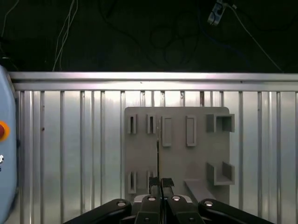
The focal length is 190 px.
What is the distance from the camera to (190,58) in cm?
120.8

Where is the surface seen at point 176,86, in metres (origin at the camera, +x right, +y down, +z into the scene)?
(0.057, -0.057, 0.371)

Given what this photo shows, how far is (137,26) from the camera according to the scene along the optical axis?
120.1 centimetres

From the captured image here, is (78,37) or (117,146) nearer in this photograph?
(117,146)

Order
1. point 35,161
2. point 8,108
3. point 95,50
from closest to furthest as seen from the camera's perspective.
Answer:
point 8,108, point 35,161, point 95,50

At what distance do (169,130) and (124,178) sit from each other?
0.12 m

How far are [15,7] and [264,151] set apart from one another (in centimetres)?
159.6

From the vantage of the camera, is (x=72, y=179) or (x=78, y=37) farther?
(x=78, y=37)

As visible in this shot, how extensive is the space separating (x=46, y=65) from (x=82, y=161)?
1.06 metres

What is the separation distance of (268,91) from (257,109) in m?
0.04

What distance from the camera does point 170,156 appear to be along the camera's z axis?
1.183 feet

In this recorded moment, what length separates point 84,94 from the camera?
37.0 centimetres

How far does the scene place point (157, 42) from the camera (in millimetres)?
1203

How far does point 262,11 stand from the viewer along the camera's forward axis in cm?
122.5

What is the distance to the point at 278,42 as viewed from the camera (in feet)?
4.02

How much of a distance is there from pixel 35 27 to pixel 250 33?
1.42 m

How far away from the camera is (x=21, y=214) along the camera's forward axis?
360 mm

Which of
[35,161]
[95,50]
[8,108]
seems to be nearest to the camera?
[8,108]

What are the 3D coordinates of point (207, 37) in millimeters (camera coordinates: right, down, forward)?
(391, -506, 1211)

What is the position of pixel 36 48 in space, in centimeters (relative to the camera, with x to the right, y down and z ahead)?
(-73.0, -43.4, 119.4)

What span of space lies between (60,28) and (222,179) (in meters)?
1.31

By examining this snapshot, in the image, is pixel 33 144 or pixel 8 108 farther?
pixel 33 144

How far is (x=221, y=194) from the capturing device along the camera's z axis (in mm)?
362
